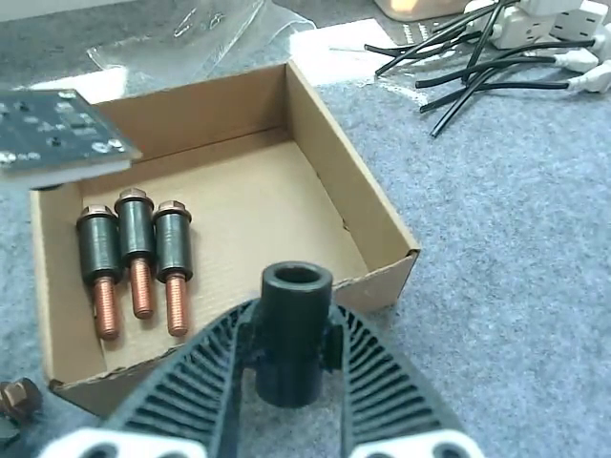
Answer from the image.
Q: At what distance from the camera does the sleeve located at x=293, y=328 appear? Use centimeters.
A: 11.1 centimeters
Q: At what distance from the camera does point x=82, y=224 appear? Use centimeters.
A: 22.7 centimeters
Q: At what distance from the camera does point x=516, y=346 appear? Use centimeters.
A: 21.8 centimeters
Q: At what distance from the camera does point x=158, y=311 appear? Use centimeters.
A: 21.9 centimeters
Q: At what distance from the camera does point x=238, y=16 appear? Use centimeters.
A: 34.3 centimeters
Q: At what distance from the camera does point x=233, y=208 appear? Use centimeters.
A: 25.9 centimeters
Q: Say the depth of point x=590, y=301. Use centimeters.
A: 23.6 centimeters
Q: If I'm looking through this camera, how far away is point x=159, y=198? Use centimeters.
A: 26.1 centimeters
